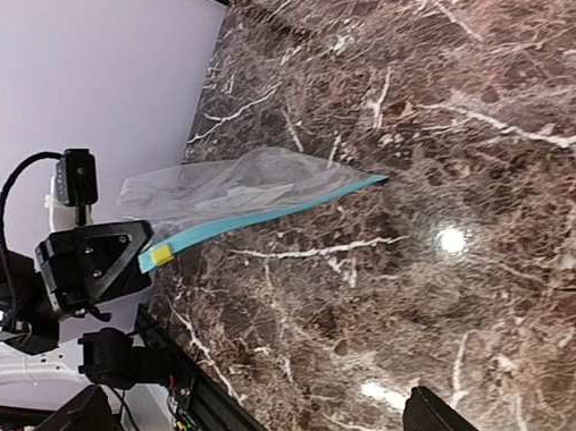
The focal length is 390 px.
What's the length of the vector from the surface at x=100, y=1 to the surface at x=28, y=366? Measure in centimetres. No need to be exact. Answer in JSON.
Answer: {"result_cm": 69}
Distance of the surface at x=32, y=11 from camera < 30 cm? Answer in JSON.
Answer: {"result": false}
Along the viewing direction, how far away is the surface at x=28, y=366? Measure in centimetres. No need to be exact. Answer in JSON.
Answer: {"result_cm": 45}
